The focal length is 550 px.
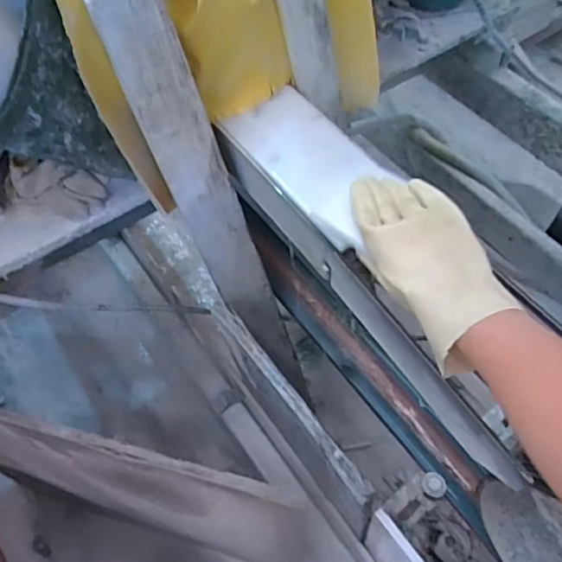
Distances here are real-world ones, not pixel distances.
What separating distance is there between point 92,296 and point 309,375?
60.5 centimetres

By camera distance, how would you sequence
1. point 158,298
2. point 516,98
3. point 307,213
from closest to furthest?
point 307,213 → point 516,98 → point 158,298

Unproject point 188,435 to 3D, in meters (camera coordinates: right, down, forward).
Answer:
(-0.202, 0.336, 1.201)

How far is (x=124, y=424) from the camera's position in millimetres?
1247

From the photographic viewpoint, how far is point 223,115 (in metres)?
0.637

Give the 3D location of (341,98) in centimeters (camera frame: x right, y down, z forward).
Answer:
(7.8, -23.7, 71.3)

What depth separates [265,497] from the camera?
57.2cm

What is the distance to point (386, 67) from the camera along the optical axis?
0.805m

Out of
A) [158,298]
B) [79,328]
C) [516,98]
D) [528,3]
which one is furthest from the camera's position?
[528,3]

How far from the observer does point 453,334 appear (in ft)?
1.304

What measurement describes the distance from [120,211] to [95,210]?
1.17 inches

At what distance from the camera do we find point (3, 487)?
1.172 m

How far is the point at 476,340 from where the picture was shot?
37.7cm

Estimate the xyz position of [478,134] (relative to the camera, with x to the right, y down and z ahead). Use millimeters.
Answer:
(603, -447, 1684)

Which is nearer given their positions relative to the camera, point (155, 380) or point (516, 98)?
point (516, 98)

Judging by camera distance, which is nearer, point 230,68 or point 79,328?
point 230,68

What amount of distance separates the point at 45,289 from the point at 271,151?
1048 millimetres

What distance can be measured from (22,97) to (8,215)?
0.206 m

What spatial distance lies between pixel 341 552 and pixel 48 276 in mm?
998

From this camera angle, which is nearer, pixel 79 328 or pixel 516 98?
pixel 516 98

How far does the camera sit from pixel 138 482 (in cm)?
68.4

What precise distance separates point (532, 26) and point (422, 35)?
3.942ft

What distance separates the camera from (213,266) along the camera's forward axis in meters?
0.700
